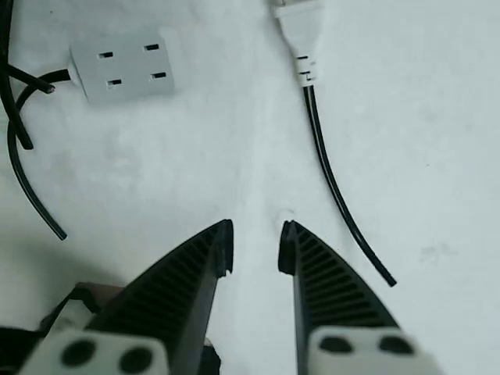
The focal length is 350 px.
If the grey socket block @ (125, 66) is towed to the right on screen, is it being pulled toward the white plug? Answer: Yes.
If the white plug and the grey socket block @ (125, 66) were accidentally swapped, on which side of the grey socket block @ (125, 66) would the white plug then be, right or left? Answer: Left.
